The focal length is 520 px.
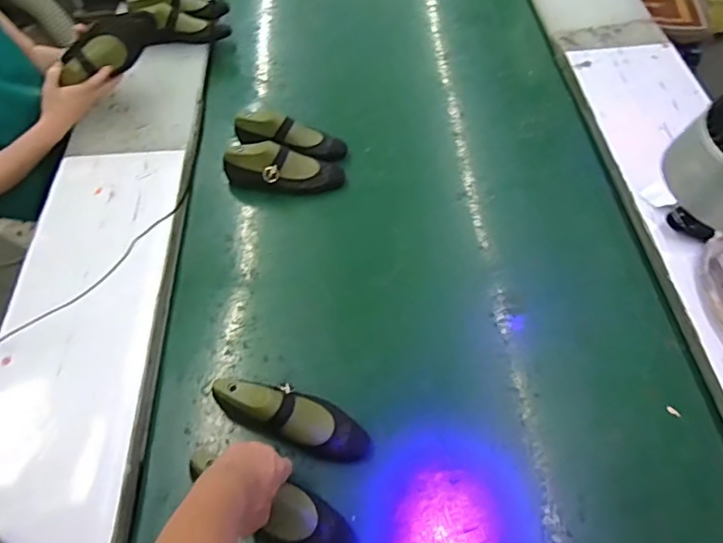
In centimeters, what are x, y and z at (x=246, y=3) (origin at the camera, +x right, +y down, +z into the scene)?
(-35.8, -83.6, 161.0)

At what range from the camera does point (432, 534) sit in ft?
2.306

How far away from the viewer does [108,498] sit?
70.3 centimetres

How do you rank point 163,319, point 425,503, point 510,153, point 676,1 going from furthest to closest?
point 676,1, point 510,153, point 163,319, point 425,503

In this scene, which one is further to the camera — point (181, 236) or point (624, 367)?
point (181, 236)

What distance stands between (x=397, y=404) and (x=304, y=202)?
44.1cm

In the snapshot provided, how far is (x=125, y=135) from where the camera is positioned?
108.4 centimetres

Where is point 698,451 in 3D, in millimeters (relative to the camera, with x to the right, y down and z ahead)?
(475, 254, 730)

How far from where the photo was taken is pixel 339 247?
997 mm

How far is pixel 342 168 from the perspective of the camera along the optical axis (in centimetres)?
106.8

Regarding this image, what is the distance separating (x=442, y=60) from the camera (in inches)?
101.66

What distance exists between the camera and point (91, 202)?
979 mm

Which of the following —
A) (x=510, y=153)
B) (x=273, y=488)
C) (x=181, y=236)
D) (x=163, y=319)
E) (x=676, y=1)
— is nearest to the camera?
(x=273, y=488)

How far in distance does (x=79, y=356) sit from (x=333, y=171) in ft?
1.848

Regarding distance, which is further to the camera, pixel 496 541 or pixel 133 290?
pixel 133 290

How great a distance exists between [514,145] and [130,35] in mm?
823

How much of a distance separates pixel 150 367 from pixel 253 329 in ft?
0.551

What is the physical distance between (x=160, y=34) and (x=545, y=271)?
3.282ft

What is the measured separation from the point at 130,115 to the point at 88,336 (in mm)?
522

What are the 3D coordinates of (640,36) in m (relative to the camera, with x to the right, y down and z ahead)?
(0.668, -0.564, 1.231)

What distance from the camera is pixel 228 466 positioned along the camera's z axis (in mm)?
593

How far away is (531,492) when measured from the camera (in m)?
0.734

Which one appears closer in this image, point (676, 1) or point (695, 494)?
point (695, 494)
